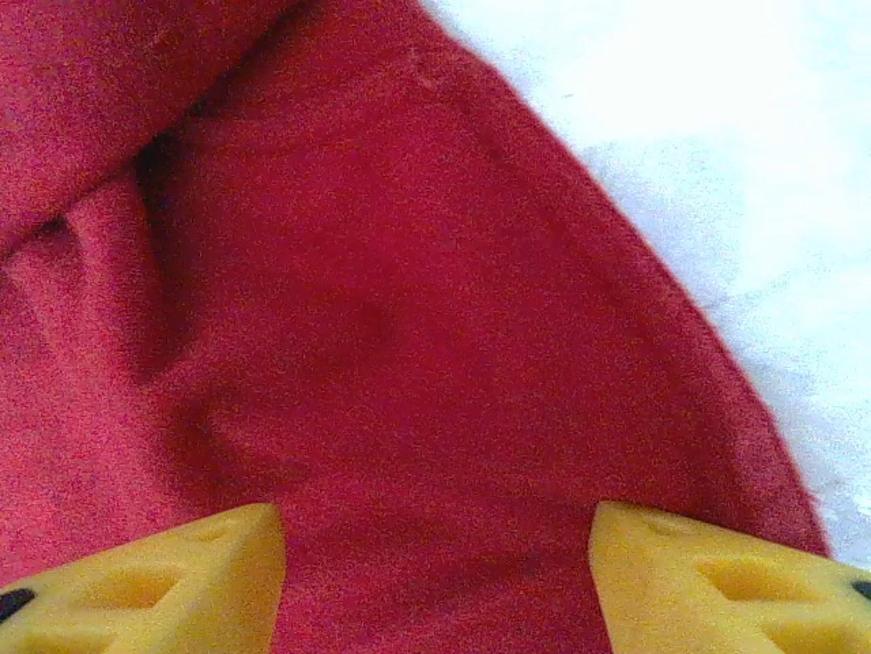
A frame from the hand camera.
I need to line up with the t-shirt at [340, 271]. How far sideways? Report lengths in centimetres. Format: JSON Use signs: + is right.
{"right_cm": -1.8}

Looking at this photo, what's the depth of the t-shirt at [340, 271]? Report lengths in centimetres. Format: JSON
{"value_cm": 9.8}

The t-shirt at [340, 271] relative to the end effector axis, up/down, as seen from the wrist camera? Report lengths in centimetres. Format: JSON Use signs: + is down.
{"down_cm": -3.8}

